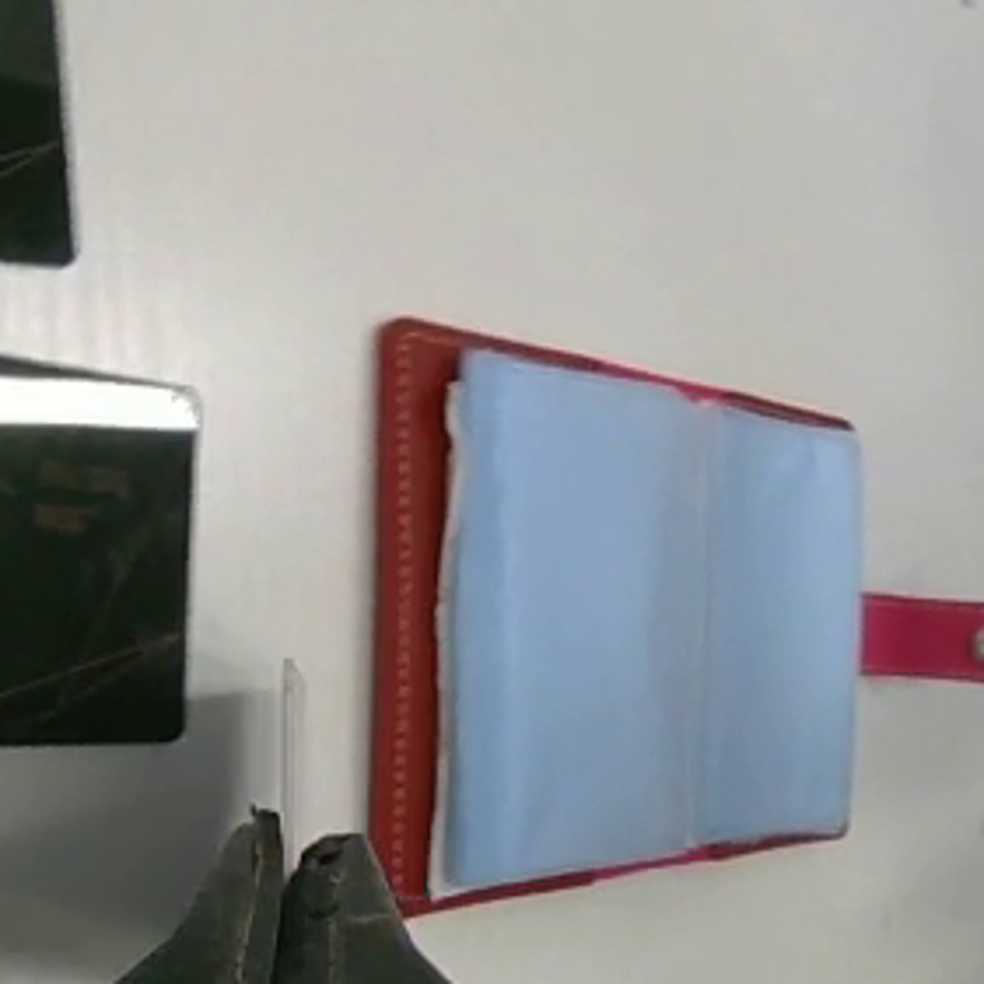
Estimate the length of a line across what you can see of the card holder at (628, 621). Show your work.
True span ≈ 10.0 cm
Edge pixels: (703, 860), (710, 391)
Apparent span = √((710 - 703)² + (860 - 391)²) = 469 px
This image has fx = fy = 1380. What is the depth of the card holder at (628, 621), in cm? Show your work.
Distance = focal length · true span / apparent span = 1380 · 10.0 / 469 = 29.4 cm
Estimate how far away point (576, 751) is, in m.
0.259
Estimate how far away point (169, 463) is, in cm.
20.6
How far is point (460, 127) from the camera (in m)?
0.244
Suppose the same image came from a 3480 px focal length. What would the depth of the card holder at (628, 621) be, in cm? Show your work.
Distance = focal length · true span / apparent span = 3480 · 10.0 / 469 = 74.2 cm
